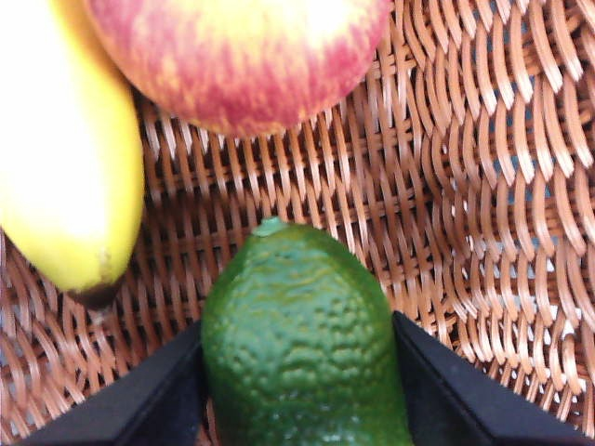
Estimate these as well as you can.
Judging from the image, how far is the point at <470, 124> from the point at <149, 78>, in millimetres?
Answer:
92
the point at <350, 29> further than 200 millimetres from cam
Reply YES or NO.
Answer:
NO
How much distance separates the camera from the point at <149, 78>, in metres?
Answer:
0.093
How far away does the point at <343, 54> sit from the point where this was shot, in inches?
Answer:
3.6
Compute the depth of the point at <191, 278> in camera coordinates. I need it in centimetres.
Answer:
15.1
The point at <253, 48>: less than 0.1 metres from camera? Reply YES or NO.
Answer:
YES
